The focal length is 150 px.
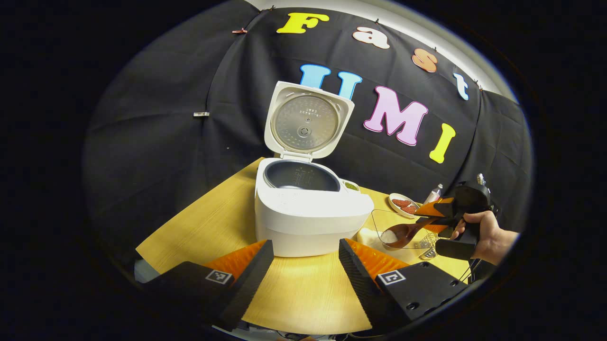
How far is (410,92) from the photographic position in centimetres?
56.0

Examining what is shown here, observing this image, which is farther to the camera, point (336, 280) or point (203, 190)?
point (203, 190)

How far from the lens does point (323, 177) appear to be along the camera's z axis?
0.451 m

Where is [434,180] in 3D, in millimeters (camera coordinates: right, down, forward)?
(863, 47, 729)

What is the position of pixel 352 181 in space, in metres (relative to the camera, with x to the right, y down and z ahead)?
(0.268, 0.043, 0.824)

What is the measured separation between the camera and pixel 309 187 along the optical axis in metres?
0.490

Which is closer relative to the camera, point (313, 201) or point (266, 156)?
point (313, 201)

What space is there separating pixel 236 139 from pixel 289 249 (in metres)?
0.739

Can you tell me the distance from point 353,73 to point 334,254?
885 millimetres

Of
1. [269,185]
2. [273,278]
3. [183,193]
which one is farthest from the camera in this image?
[183,193]

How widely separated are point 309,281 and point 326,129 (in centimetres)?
45.6

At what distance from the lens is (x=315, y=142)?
1.511ft

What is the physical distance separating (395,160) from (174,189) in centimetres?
125.6

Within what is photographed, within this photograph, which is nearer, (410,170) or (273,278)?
(273,278)

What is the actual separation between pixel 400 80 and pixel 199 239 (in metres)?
1.118

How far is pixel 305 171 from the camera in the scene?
478mm

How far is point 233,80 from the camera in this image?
2.035 feet

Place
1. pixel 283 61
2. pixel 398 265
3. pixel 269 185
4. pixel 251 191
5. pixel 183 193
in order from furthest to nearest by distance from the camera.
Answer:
1. pixel 183 193
2. pixel 283 61
3. pixel 251 191
4. pixel 269 185
5. pixel 398 265

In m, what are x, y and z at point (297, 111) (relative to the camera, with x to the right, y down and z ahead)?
(-0.021, -0.198, 0.387)

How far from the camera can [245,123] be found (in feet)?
2.456

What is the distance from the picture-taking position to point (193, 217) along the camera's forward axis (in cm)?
30.8

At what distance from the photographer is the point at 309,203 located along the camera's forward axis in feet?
0.757

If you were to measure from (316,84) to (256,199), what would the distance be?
714 millimetres
